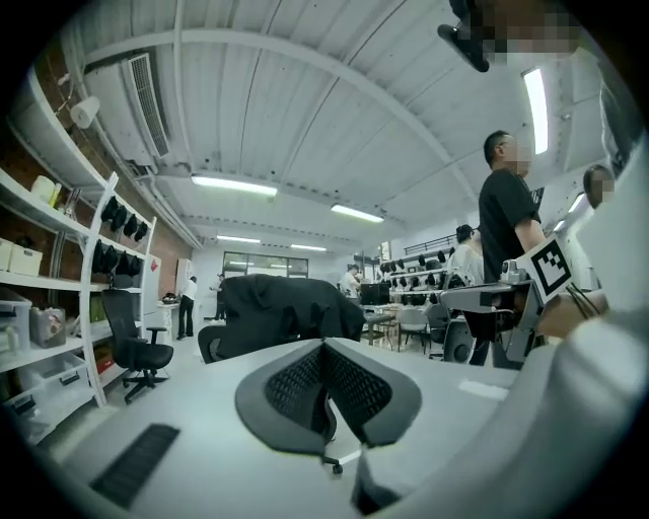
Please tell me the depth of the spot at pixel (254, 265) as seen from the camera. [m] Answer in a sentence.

I'd estimate 5.10 meters.

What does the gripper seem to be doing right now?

No clear task is under way; it doesn't appear to be holding anything.

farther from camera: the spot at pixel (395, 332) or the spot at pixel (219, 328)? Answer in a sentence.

The spot at pixel (395, 332) is the more distant one.

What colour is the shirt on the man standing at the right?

Black

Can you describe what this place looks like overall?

It's a bright indoor workshop or lab seen through a fisheye lens, with a white ceiling and long strip lights. Shelves holding bins and other items line the left side, and office chairs stand around the room. Several people are standing or working, mostly towards the right and back, and parts of the gripper fill the foreground.

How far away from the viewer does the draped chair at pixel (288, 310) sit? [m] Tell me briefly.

0.41 meters from the camera.

